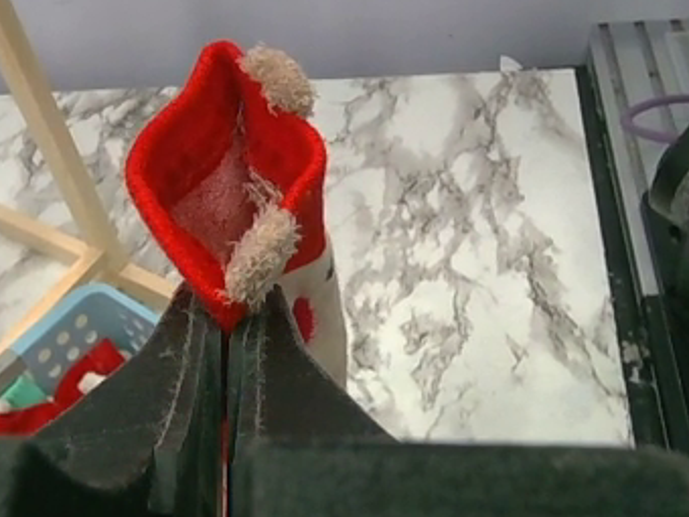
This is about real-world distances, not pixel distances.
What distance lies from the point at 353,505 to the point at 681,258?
0.50 meters

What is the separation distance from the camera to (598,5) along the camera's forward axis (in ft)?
2.29

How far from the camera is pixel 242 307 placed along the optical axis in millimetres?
121

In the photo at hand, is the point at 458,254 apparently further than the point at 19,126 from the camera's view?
No

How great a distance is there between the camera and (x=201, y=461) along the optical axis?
0.301 feet

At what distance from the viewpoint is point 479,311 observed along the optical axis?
0.54 m

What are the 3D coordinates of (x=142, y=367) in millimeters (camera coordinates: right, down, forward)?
(-25, 14, 99)

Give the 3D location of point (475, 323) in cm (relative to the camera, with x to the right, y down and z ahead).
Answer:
(8.4, 4.1, 52.9)

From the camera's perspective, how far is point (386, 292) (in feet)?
1.81

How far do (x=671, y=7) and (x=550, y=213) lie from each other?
0.824 feet

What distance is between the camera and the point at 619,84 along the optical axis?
67.1 centimetres

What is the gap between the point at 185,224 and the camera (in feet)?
0.48

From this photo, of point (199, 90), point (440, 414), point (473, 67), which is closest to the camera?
point (199, 90)

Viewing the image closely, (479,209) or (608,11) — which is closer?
(479,209)

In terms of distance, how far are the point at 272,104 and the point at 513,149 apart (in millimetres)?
508

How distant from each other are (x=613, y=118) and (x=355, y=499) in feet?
2.15

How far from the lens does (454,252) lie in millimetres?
571

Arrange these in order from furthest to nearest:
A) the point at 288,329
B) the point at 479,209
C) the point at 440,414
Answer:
the point at 479,209
the point at 440,414
the point at 288,329

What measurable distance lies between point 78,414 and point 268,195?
0.08m

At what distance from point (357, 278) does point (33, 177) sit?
317mm

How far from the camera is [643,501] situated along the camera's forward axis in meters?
0.04

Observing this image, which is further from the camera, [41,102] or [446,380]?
[446,380]

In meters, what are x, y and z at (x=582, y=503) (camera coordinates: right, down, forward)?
(0.010, 0.010, 0.034)
